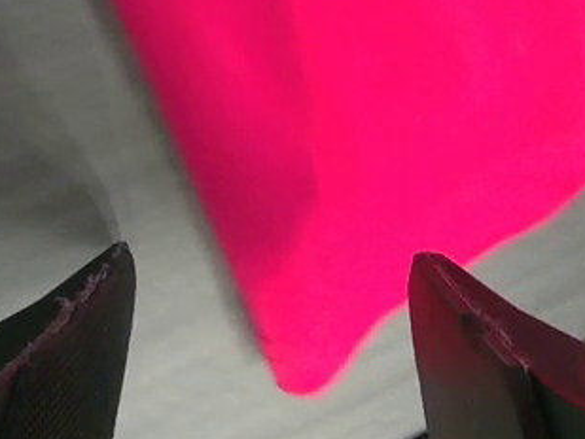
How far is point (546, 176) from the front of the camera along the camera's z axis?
0.678 feet

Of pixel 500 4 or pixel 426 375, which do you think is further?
pixel 500 4

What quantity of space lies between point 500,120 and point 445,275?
0.243ft

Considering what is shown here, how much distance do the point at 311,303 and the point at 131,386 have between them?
1.86 inches

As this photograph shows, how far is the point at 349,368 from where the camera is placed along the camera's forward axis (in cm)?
21.8

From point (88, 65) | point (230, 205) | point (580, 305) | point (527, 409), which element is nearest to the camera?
point (527, 409)

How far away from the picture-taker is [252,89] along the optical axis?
0.482 ft

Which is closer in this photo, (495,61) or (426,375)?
(426,375)

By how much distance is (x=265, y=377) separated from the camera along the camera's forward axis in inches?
7.92

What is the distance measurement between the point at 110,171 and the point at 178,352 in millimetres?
55

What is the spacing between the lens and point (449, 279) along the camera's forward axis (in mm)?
128

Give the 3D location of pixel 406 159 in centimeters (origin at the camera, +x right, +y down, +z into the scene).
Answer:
(2.7, -1.4, 17.8)

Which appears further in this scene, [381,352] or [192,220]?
[381,352]

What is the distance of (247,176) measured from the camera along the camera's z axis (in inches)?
6.18

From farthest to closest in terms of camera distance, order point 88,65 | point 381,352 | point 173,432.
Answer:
point 381,352 → point 173,432 → point 88,65

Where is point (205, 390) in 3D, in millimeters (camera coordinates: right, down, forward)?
(-22, 43, 192)

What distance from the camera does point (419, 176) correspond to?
184mm

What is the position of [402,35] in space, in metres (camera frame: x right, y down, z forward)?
(0.024, -0.040, 0.159)

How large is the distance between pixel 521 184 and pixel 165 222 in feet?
0.332

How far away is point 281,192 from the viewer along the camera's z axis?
0.536 ft

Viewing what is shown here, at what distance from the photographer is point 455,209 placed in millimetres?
196

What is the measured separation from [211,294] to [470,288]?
2.85 inches

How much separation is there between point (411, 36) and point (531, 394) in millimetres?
98
